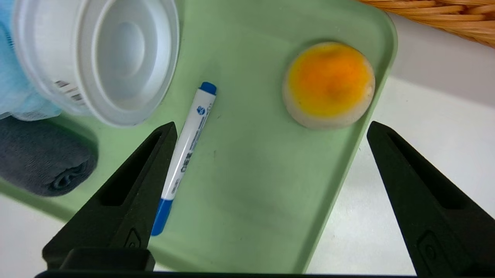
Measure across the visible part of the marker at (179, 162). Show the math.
Actual size ~ 14.7 cm
Edge pixels: (151, 236), (210, 83)
Apparent size = sqrt((210 - 151)**2 + (236 - 83)**2) = 164 px
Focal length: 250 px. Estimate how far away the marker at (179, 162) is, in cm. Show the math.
Distance = focal length * actual size / apparent size = 250 * 14.7 / 164 = 22.4 cm
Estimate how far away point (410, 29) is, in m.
0.210
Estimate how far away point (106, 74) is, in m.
0.150
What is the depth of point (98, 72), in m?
0.142
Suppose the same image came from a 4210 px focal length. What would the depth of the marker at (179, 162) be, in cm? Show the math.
Distance = focal length * actual size / apparent size = 4210 * 14.7 / 164 = 377.4 cm
